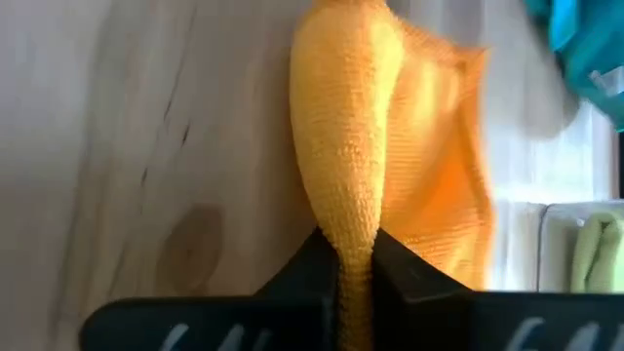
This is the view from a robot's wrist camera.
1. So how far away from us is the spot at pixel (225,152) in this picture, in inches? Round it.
~4in.
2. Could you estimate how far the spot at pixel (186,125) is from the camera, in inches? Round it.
~4in.
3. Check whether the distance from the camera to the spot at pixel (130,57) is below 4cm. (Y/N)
N.
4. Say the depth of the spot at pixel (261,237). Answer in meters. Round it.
~0.10m.
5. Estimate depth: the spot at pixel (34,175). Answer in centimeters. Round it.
~7cm.
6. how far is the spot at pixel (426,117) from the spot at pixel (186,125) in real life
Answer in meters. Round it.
~0.11m.
